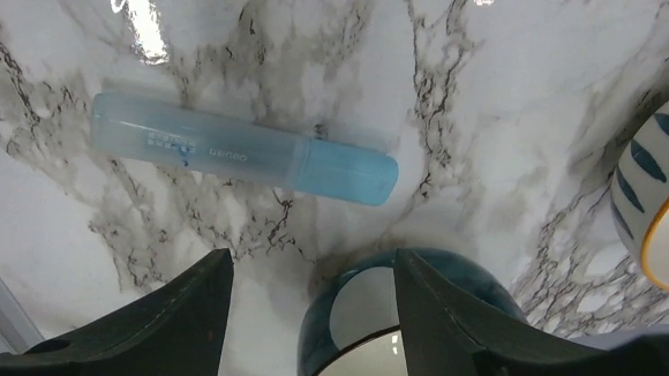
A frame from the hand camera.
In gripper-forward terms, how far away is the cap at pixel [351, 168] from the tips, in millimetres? 45
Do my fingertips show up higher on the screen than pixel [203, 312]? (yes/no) yes
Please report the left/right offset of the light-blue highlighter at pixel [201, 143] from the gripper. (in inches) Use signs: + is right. -1.6
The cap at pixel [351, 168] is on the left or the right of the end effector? right
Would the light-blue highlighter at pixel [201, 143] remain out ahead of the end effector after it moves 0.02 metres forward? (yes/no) yes
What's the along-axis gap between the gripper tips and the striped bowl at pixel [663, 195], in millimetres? 28
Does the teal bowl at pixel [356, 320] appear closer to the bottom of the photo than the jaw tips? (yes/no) yes
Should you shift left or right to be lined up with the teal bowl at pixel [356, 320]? right
